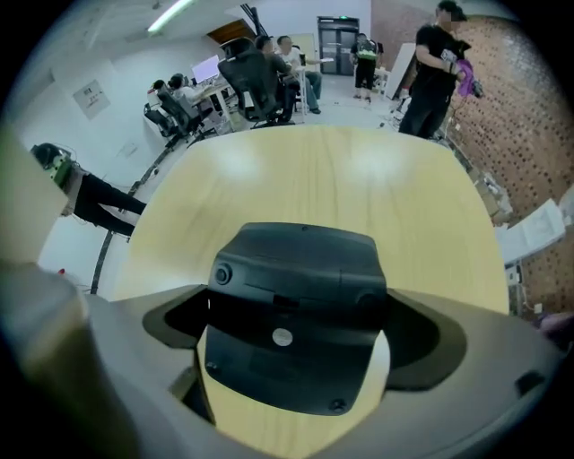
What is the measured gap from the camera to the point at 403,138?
190mm

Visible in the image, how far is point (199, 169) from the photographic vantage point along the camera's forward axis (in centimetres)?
20.9

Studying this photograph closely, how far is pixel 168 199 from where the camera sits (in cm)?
18.8

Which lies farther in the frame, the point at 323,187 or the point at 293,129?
the point at 293,129

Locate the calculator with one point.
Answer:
[295,305]

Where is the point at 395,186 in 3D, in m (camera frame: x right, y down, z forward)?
(0.137, -0.053, 0.143)

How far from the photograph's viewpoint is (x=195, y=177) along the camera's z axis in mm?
201

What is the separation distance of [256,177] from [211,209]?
0.241 feet

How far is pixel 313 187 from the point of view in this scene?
6.05 inches

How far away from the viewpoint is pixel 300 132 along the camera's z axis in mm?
216

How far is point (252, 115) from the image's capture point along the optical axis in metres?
1.107

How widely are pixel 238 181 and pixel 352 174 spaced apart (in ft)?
0.497

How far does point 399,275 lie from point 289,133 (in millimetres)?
266

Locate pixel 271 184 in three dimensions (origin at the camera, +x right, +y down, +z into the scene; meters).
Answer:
(-0.021, -0.054, 0.164)

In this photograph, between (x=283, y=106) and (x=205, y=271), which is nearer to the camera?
(x=205, y=271)

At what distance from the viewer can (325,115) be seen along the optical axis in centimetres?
167.3

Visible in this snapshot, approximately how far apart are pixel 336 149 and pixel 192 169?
25.6 cm

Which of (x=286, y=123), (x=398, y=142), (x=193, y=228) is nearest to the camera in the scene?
(x=193, y=228)
